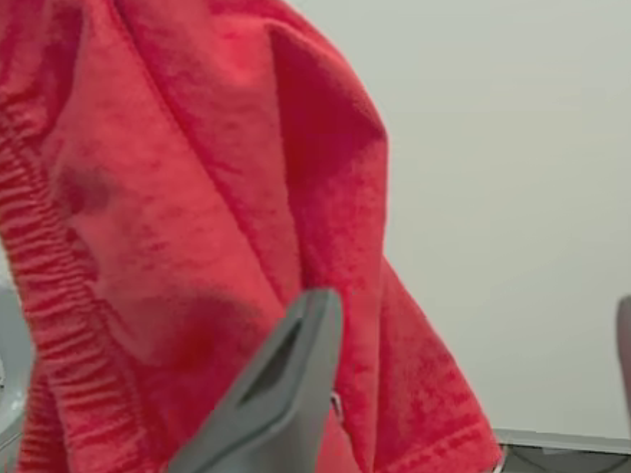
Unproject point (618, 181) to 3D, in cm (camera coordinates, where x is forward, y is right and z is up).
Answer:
(63.2, 28.5, 5.5)

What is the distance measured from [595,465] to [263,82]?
0.812 meters

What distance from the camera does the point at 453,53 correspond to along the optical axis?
2.130ft

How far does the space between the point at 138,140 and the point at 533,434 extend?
0.739 metres

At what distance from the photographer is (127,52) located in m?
0.134

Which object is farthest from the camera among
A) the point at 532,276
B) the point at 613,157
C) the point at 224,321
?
the point at 532,276

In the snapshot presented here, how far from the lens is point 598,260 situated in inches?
26.28

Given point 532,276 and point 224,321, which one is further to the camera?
point 532,276

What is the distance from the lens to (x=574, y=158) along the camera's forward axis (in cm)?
64.0

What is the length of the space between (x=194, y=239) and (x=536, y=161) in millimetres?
578

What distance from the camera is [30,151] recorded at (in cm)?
13.7

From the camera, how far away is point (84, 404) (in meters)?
0.140

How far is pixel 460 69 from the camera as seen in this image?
651 mm

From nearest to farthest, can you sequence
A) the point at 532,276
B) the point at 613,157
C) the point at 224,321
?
the point at 224,321 < the point at 613,157 < the point at 532,276

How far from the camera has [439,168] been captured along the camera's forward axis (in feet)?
2.279

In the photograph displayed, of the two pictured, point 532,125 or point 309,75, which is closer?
point 309,75

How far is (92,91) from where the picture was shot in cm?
13.2

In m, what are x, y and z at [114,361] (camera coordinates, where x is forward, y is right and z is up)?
(0.138, -0.036, -0.023)

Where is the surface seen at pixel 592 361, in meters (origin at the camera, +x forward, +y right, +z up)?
(0.711, 0.294, -0.134)

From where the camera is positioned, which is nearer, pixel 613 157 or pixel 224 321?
pixel 224 321

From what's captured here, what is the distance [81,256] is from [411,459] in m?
0.087

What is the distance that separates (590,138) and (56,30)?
0.577 m

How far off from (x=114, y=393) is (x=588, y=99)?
1.888 ft
